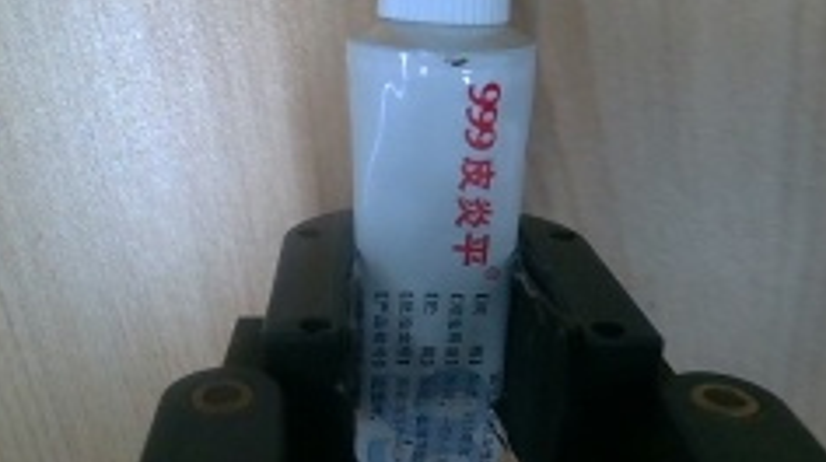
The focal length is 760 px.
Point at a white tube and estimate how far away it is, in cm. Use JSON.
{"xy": [439, 75], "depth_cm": 7.4}
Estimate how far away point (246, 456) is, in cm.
6.4
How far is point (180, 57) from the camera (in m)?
0.11
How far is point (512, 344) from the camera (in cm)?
8.7
